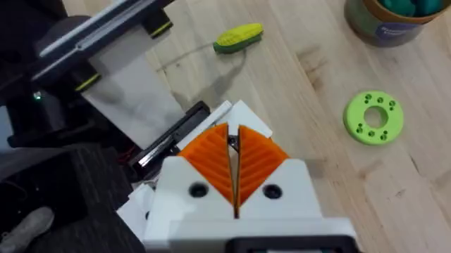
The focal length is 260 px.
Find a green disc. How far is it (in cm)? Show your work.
Pixel: (375, 99)
Edges: (343, 117), (402, 117)
Apparent span = 402 - 343 = 59 px
True span ~ 9.0 cm
Distance from the camera = focal length * true span / apparent span = 260 * 9.0 / 59 = 39.7 cm
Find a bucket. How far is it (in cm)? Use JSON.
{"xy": [385, 29], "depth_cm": 39.0}
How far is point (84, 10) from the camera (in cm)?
50.5
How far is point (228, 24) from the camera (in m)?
0.473
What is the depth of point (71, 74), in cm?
16.0
